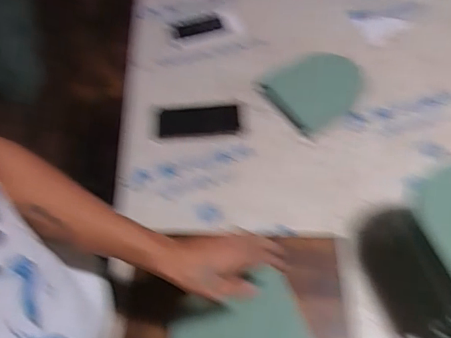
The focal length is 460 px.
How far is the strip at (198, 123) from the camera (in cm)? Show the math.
Edge pixels: (156, 124), (240, 119)
Real size ≈ 15.7 cm
Size in pixels = √((240 - 156)² + (124 - 119)²) = 84 px
Distance from the camera = focal length · real size / size in pixels = 460 · 15.7 / 84 = 86.0 cm
